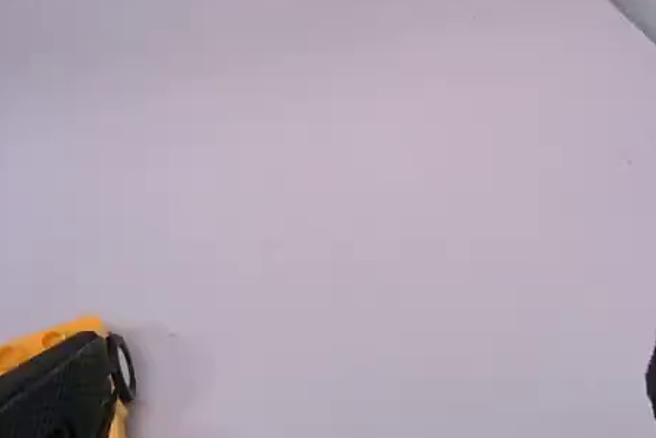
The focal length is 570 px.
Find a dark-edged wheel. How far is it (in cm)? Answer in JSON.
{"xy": [122, 363], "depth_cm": 21.9}
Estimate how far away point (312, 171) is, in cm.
30.4
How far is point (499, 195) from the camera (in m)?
0.303
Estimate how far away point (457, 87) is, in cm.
35.2
